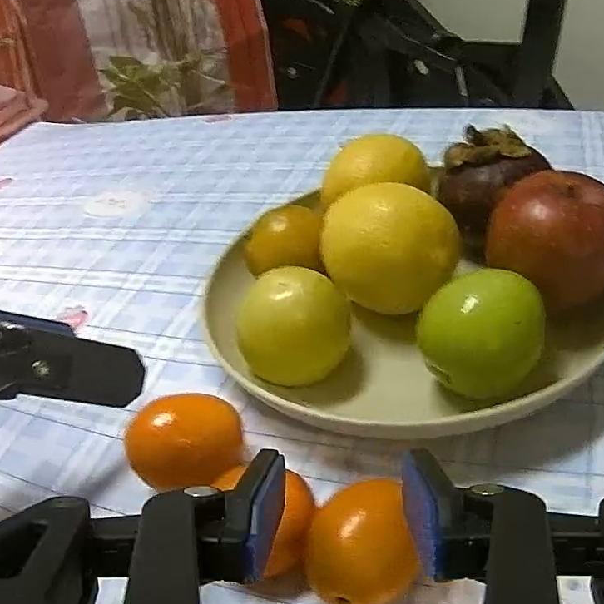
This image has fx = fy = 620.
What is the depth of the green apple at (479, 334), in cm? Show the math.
Physical span ≈ 4.5 cm
Edges: (417, 334), (544, 334)
Apparent span = 544 - 417 = 127 px
Distance = focal length * physical span / apparent span = 620 * 4.5 / 127 = 22.0 cm
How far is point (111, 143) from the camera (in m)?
0.56
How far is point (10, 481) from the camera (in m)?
0.24
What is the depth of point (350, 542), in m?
0.16
